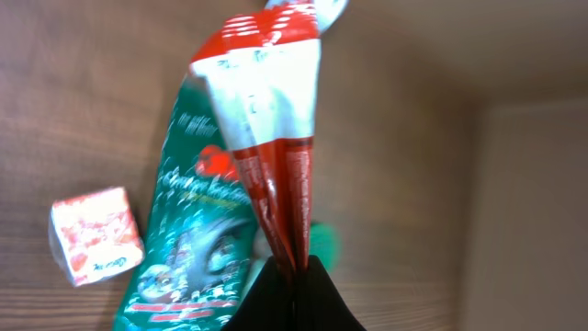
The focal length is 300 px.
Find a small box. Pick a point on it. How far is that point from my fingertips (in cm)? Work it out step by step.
Where the fingertips would meet: pixel (292, 271), depth ≈ 9.5 cm
Small box: pixel (95, 239), depth ≈ 25.8 cm
Ahead = object depth − fingertip depth = 25.8 − 9.5 = 16.3 cm
Right of the fingertips ≈ -17.4 cm
Down from the fingertips ≈ 3.0 cm
Straight-line distance = √(ahead² + right² + down²) = √(16.3² + (-17.4)² + 3.0²) = 24.0 cm
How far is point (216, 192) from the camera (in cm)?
33.9
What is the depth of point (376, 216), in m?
0.548
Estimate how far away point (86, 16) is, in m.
0.278
